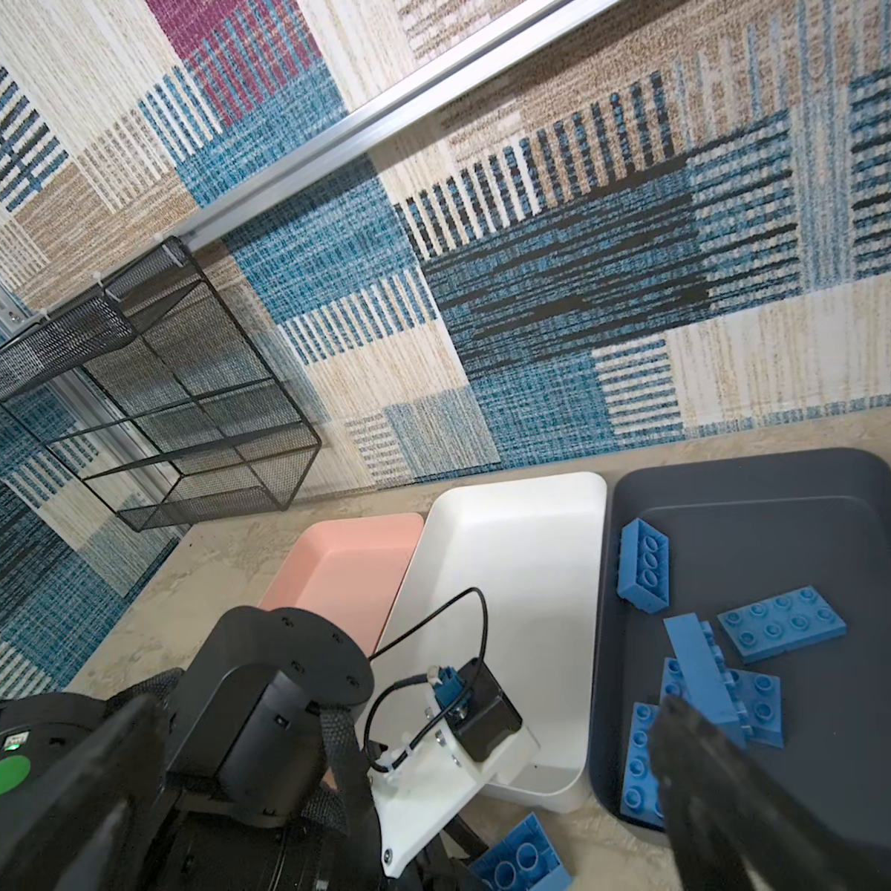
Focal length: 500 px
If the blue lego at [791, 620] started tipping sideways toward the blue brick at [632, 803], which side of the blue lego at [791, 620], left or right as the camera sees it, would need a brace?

Left

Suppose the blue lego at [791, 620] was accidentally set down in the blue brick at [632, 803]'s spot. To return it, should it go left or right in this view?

Right

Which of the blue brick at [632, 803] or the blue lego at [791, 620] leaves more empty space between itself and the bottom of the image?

The blue lego

